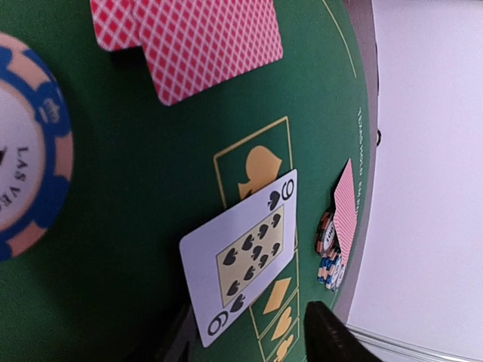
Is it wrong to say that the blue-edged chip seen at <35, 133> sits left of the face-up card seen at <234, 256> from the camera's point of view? no
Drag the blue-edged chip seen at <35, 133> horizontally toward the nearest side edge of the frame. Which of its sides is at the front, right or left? left
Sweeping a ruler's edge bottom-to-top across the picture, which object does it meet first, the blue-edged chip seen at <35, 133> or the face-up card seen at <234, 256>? the face-up card
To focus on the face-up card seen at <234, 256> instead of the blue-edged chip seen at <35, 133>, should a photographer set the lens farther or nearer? farther
